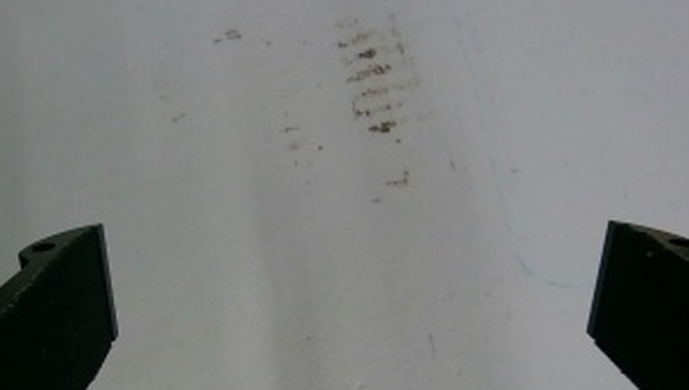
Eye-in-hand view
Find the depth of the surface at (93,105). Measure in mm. About 272 mm.
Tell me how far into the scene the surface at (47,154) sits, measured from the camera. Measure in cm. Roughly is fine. 26 cm.
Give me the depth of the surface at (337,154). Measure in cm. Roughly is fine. 30 cm, roughly.
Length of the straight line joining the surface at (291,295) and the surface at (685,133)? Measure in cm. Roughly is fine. It's about 27 cm.
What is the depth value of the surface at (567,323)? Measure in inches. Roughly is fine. About 12 in from the camera.
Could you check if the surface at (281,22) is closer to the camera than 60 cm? yes
